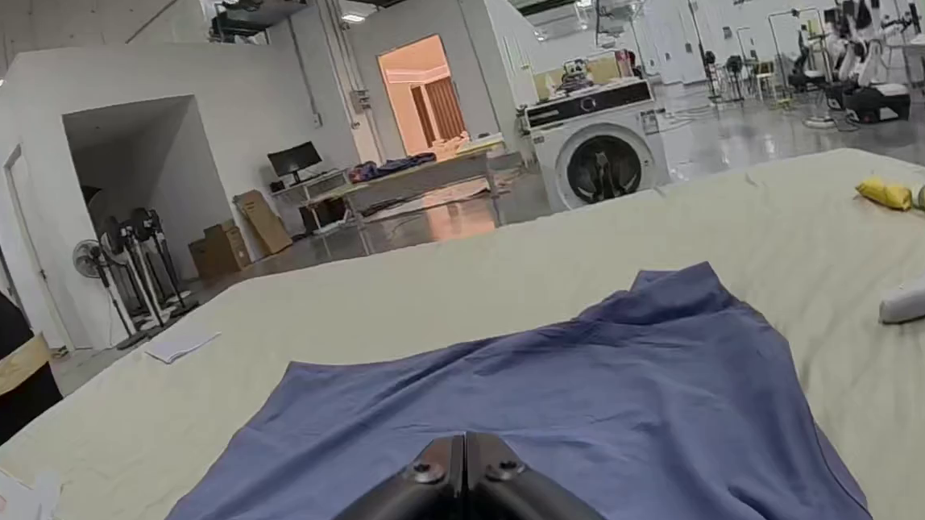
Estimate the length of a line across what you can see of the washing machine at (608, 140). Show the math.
Actual size ≈ 59.0 cm
Edge pixels: (537, 159), (659, 128)
Size in the image = √((659 − 537)² + (159 − 128)²) = 126 px
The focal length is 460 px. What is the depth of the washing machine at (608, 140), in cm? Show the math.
Depth = focal length × actual size ÷ size in the image = 460 × 59.0 ÷ 126 = 215.4 cm
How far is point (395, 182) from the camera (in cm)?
213.0
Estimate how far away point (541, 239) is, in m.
0.995
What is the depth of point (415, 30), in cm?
679.0
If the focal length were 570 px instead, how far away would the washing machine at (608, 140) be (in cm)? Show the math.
Depth = focal length × actual size ÷ size in the image = 570 × 59.0 ÷ 126 = 266.9 cm
